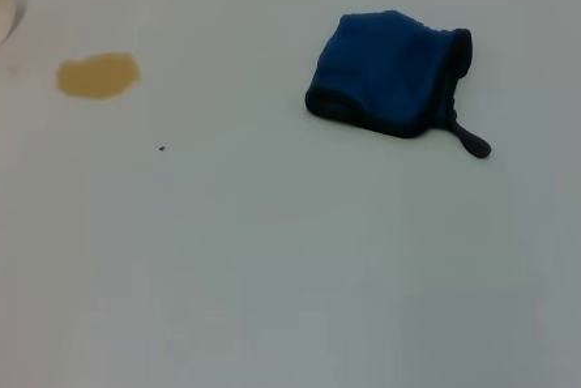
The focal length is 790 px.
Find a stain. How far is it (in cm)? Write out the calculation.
Pixel: (101, 77)
Opposite edges: (57, 85), (139, 69)
Size in pixels = √((139 - 57)² + (85 - 69)²) = 84 px
True size ≈ 6.5 cm
Distance from the camera = focal length · true size / size in pixels = 790 · 6.5 / 84 = 61.1 cm
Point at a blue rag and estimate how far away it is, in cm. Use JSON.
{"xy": [388, 72], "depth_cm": 62.4}
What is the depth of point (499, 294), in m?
0.528
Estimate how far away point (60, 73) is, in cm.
64.2
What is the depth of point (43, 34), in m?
0.667
